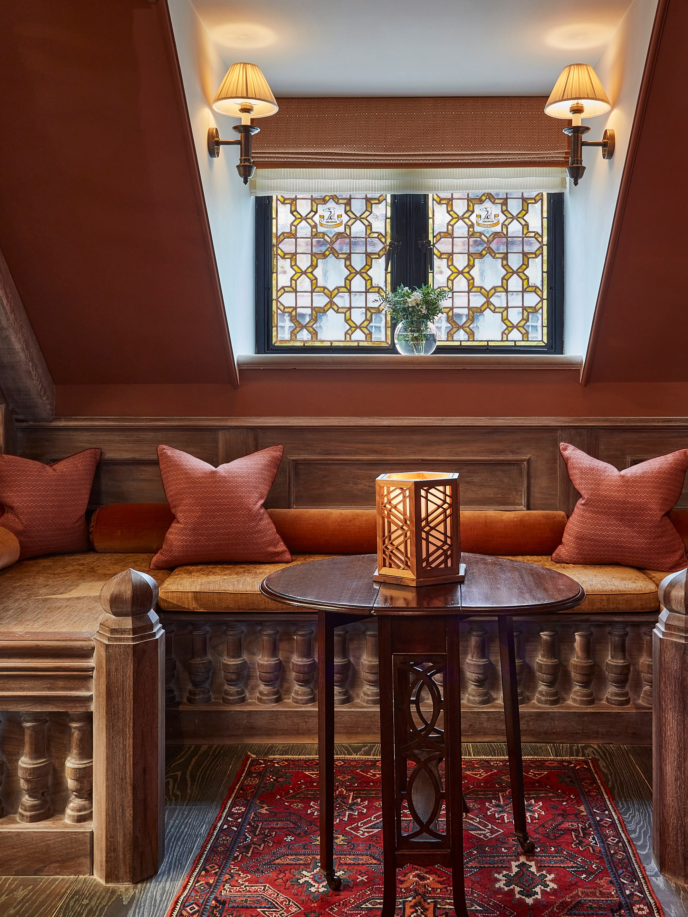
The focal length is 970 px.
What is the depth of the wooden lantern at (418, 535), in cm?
222.1
